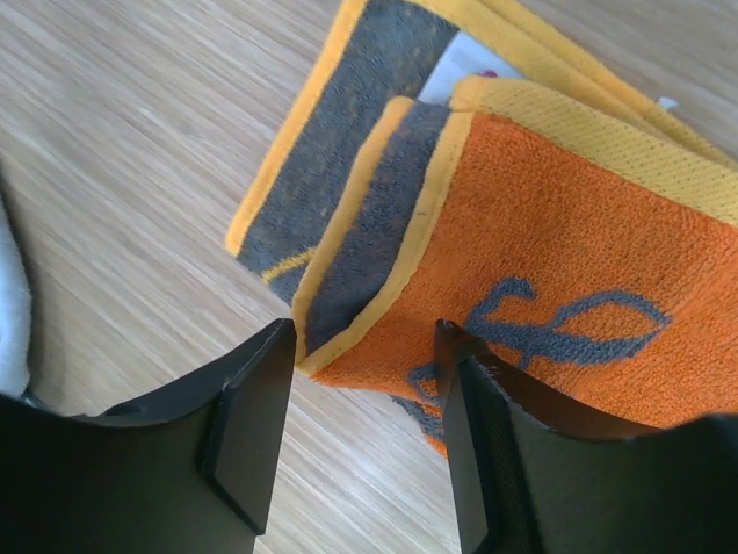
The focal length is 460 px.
1. Depth estimate for the towel at (555, 231), please. Spell it out.
Twelve centimetres.
2. Please estimate how far the spot at (722, 92) lies from the towel at (555, 231). Spell it out.
Six centimetres.
3. How far away does the spot at (639, 138) sit from the point where this was shot? Spell it out.
Ten centimetres.
4. What is the depth value of the spot at (722, 92)? Spell it out.
Twelve centimetres.
5. The spot at (98, 66) — depth? Spell it out.
Twenty centimetres.
6. Does the spot at (52, 405) lie farther from the camera than the spot at (160, 31)? (yes/no)
Yes.
